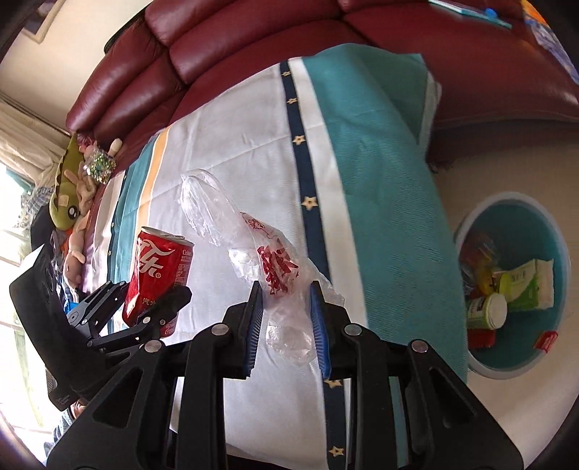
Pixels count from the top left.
Is it the case that point (235, 151) lies farther from the camera than point (419, 320)?
A: No
B: Yes
=> B
What is the distance between the camera and point (325, 66)?
A: 13 centimeters
B: 29 centimeters
=> B
Which of these two is further from the camera: point (305, 167), point (431, 206)?
A: point (305, 167)
B: point (431, 206)
=> A
Point (237, 370) — depth?
A: 6 centimeters
B: 4 centimeters
=> A
i need the depth for point (170, 111)
A: 37 centimeters
B: 69 centimeters
C: 128 centimeters
=> B
How far apart, point to point, are point (419, 320) and point (237, 370)?
A: 8 centimeters
B: 16 centimeters
C: 2 centimeters
D: 4 centimeters
=> B
Can you measure point (305, 167) to point (325, 66)?
A: 14 centimeters
B: 30 centimeters
C: 10 centimeters
D: 21 centimeters
=> D
What is the Euclidean distance between point (431, 206) and point (170, 111)?
A: 44 centimeters
B: 90 centimeters
C: 182 centimeters
D: 371 centimeters
=> B
